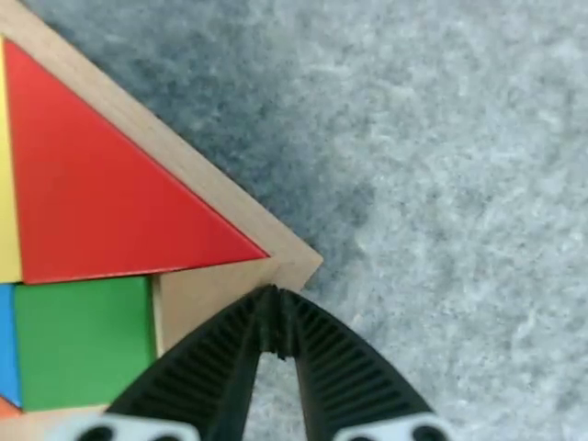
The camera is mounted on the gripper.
* **range to the surface at (x=426, y=62):** 5.2 in
* **depth reading for the surface at (x=390, y=142):** 5.1 in
* **the surface at (x=372, y=82) distance from lens:** 5.1 in
* **distance camera to the surface at (x=10, y=414):** 4.5 in
* **the surface at (x=173, y=164) camera distance:** 4.7 in
